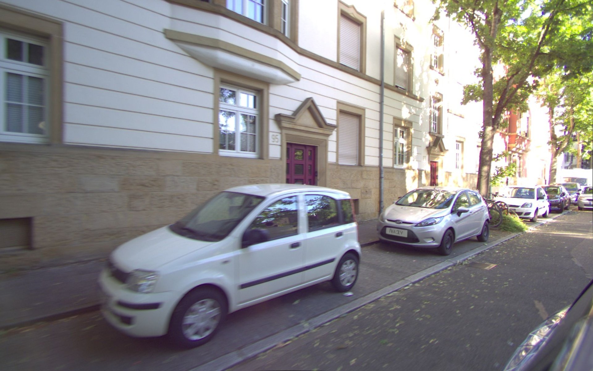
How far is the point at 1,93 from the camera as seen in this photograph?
480 centimetres

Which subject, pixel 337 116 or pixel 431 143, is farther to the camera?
pixel 431 143

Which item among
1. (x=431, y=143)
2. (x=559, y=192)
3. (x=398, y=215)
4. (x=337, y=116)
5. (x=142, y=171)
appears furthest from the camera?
(x=559, y=192)

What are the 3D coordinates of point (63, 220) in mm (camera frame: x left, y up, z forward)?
(3807, -612, 5099)

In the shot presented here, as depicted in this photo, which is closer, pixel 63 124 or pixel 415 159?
pixel 63 124

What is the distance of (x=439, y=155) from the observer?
14877 mm

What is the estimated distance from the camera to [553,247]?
7.41 meters

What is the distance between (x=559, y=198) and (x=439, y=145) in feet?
25.0

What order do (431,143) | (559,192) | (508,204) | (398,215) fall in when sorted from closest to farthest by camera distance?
(398,215)
(508,204)
(431,143)
(559,192)

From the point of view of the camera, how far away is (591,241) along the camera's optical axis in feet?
26.2

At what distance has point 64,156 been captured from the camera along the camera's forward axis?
5100 mm

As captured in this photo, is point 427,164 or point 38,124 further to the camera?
point 427,164

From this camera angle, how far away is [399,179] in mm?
12380

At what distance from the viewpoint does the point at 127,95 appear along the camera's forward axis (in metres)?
5.79

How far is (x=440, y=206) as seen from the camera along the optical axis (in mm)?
7216

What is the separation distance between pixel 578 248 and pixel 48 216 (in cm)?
1101

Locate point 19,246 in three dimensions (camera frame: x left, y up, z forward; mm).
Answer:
(4340, -990, 4872)

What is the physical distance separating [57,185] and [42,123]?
106 centimetres

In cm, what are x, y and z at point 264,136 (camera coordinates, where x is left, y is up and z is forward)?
(73, 112, 792)

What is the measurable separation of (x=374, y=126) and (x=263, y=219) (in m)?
7.89

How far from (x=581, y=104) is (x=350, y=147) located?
18821 millimetres

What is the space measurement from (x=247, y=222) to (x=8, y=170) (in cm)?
369

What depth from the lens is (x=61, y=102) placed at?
5.10 m
